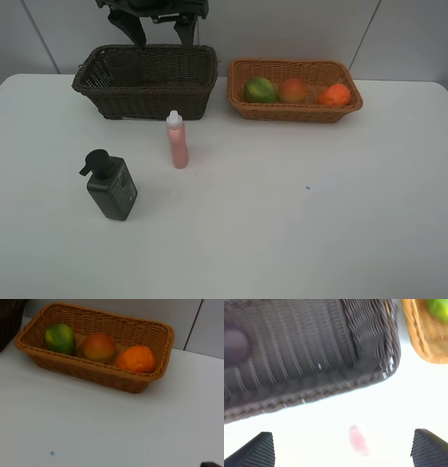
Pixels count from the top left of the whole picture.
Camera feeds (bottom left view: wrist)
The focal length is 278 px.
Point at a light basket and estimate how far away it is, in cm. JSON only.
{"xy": [92, 373], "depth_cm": 51.7}
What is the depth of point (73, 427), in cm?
47.2
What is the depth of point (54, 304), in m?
0.60
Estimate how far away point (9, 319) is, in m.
0.56
